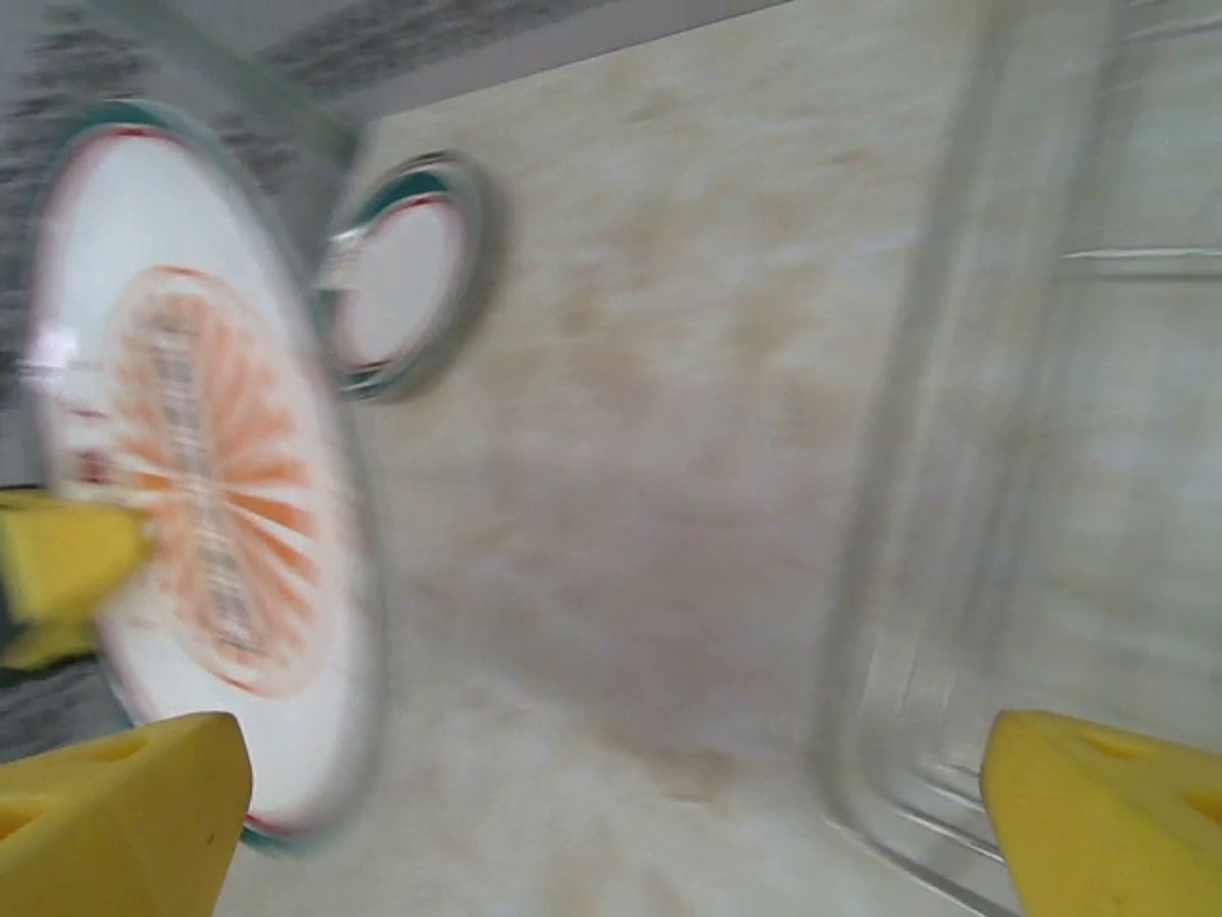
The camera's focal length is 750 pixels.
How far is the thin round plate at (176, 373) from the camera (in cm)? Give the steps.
Physical size ≈ 17.7 cm
Edge pixels: (104, 110), (298, 835)
Size in pixels = √((298 − 104)² + (835 − 110)²) = 751 px
Distance = focal length × physical size ÷ size in pixels = 750 × 17.7 ÷ 751 = 17.7 cm
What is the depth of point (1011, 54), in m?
0.34
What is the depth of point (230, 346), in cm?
16.5
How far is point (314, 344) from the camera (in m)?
0.14
